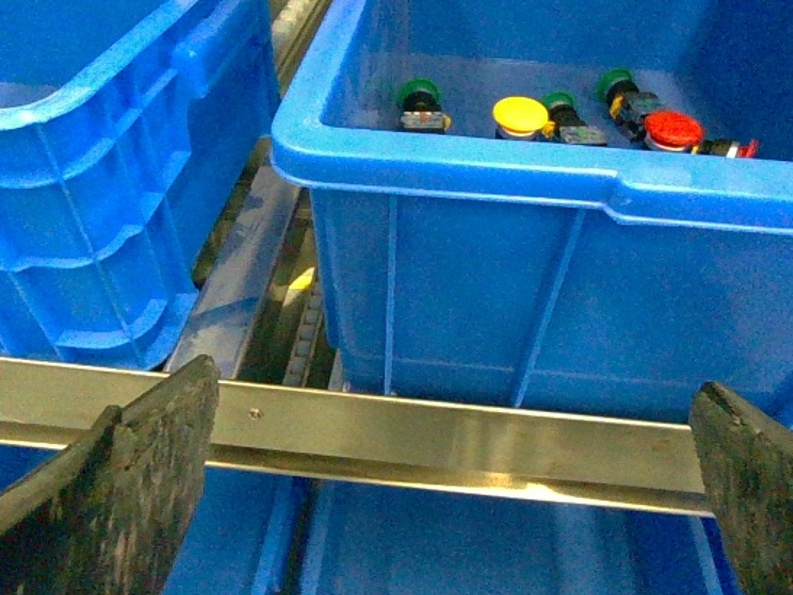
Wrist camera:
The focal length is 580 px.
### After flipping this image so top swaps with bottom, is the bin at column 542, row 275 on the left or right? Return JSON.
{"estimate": "right"}

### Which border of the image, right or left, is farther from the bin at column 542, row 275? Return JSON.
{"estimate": "left"}

